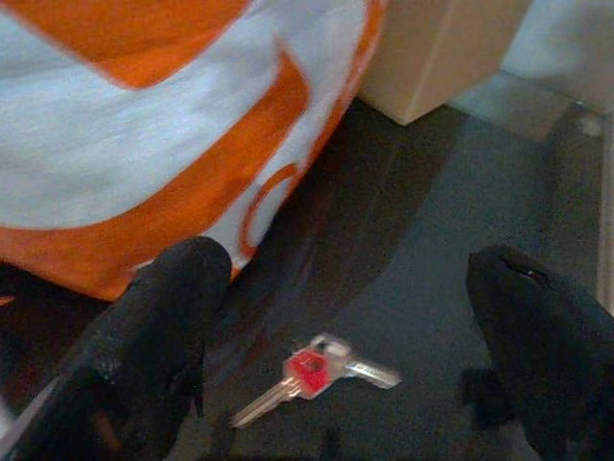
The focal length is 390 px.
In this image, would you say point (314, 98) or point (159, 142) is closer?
point (159, 142)

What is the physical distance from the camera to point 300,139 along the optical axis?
0.670 feet

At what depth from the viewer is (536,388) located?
0.07m

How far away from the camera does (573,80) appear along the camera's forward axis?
17.61 inches

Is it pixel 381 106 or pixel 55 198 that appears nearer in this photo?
pixel 55 198

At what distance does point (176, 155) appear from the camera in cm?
13.5

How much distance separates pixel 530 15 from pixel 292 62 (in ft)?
1.31

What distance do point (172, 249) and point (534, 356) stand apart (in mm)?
77

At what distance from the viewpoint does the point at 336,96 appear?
22.3 cm

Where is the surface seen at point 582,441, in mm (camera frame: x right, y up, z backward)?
(43, -34, -61)

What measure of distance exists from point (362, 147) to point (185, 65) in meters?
0.20

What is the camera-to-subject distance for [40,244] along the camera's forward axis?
5.19 inches

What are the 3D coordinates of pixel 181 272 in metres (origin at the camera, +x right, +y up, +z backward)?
(-0.027, -0.008, -0.078)

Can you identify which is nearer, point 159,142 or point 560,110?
point 159,142

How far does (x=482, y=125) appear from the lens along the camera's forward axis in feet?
1.16

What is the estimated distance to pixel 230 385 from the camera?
0.19 m

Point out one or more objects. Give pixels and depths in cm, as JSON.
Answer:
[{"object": "keys", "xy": [313, 374], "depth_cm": 19.4}]
